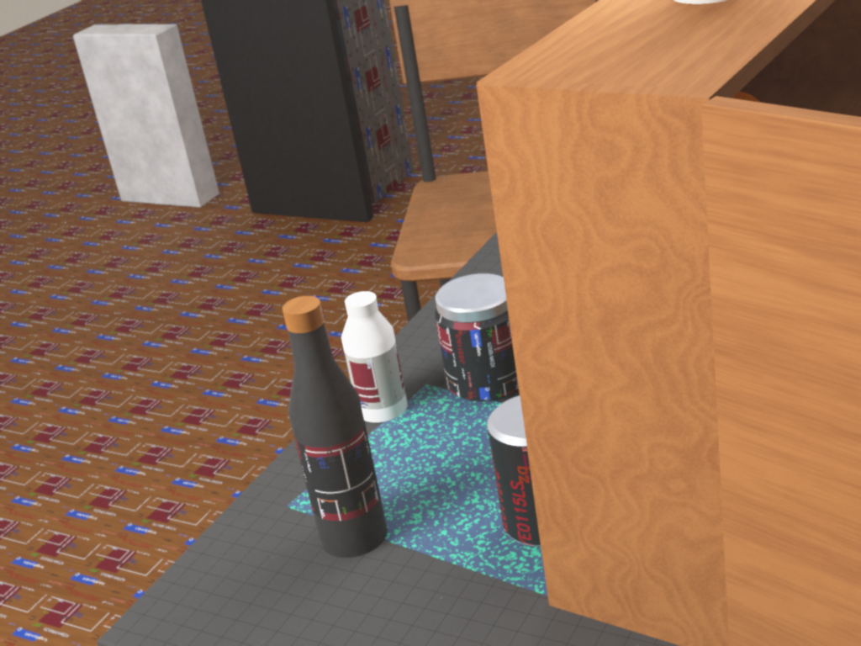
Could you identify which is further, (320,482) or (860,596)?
(320,482)

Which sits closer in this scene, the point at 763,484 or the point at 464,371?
the point at 763,484

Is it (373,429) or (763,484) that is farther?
(373,429)

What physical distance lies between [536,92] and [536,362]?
199mm

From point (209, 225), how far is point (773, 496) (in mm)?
3101

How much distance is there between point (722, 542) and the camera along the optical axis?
0.854 metres

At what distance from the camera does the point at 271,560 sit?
1.087 m

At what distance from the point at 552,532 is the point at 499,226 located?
25.4cm

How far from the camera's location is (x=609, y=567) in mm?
927

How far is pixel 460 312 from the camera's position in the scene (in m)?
1.208

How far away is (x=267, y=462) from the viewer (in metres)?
2.580

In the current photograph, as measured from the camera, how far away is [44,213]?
13.242 ft

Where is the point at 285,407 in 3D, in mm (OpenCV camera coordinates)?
(-319, 186, 2758)

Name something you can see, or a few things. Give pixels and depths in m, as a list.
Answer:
- bottle (373, 359): 1.218 m

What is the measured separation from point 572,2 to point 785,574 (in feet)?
5.632

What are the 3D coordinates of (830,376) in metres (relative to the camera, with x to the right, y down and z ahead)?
(0.228, 0.030, 0.716)

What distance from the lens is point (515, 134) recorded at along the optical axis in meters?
0.784

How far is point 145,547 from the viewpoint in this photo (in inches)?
94.07
